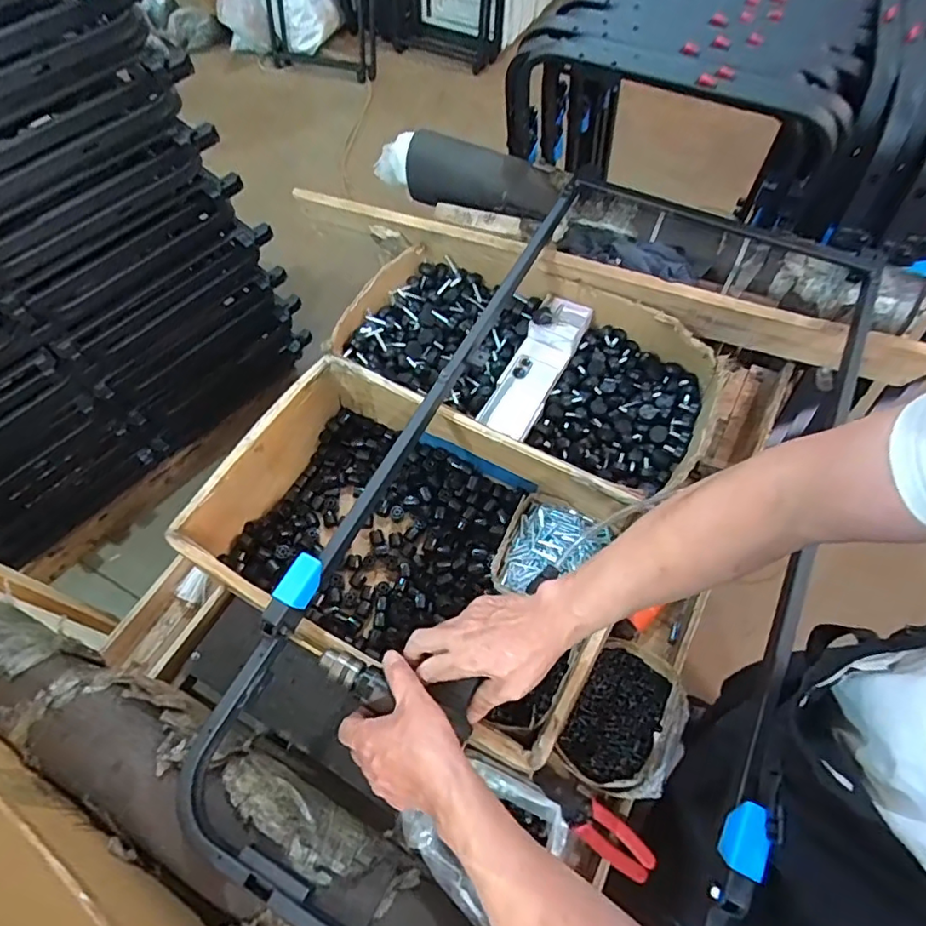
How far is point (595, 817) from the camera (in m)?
0.70
